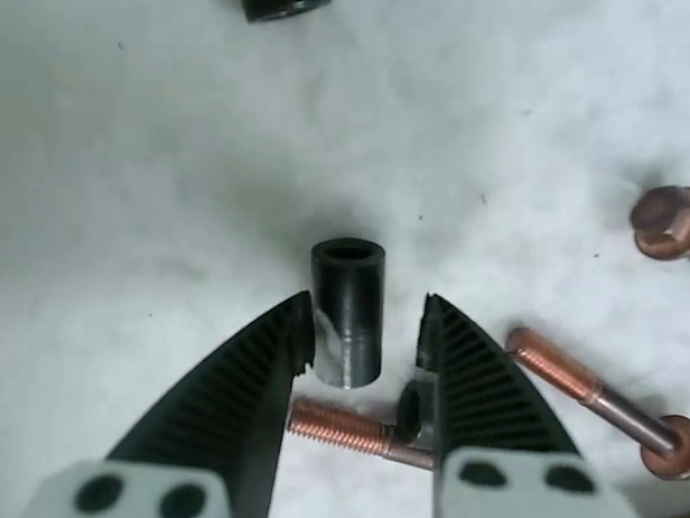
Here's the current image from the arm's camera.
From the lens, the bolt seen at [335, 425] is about 0.156 meters away.
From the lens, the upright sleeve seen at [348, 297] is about 0.127 meters away.
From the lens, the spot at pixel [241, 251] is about 0.144 meters away.
